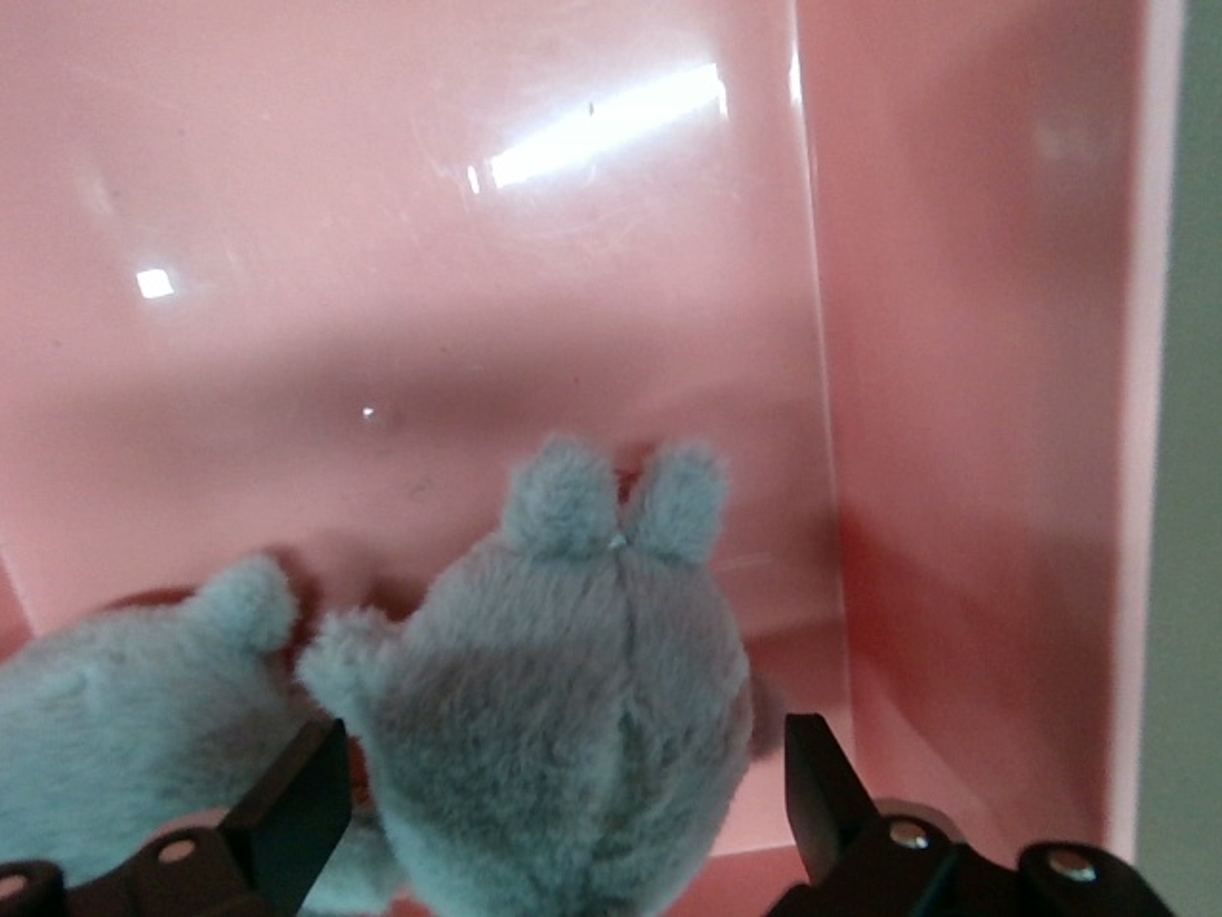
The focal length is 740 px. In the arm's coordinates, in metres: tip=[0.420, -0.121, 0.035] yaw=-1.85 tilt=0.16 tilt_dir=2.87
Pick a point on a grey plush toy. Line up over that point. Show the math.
Grey plush toy: at (554, 686)
Spot straight below the gripper: (566, 730)
Gap right in the picture ≈ -0.001 m
Gap up in the picture ≈ 0.025 m
Picture right, in the arm's axes = (cos(yaw), sin(yaw)) = (cos(-1.85), sin(-1.85)) = (-0.276, -0.961)
Picture up, in the arm's axes = (-sin(yaw), cos(yaw)) = (0.961, -0.276)
Move = gap right × picture right + gap up × picture up = -0.001 × (-0.276, -0.961) + 0.025 × (0.961, -0.276) = (0.024, -0.006) m
Goal = tip + move = (0.420, -0.121) + (0.024, -0.006) = (0.444, -0.127) m
Length of the move = √(0.024² + (-0.006)²) = 0.025 m
Lined up already (within 0.02 m)? 0.025 ≥ 0.02, so no
